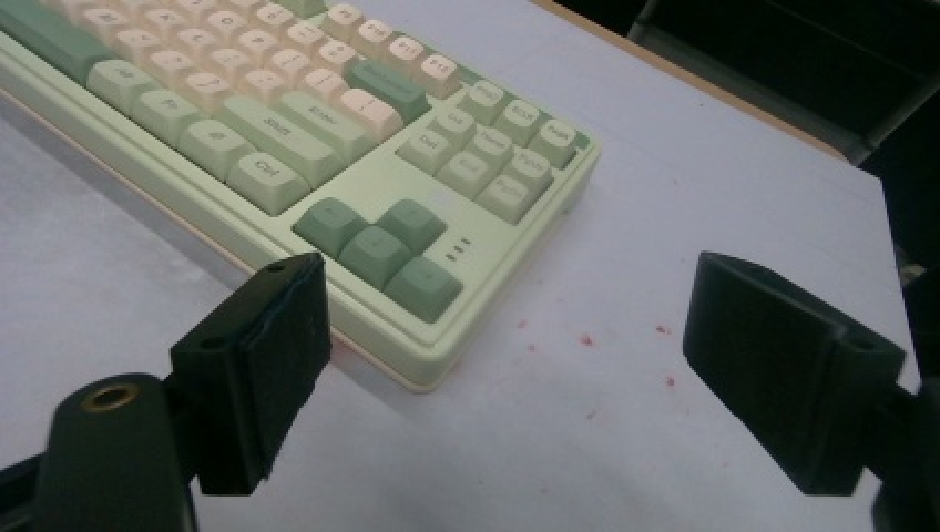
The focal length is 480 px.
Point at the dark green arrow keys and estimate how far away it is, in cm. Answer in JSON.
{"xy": [382, 251], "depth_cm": 15.4}
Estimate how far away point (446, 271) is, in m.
0.157
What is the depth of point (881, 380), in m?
0.064
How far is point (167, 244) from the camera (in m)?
0.168
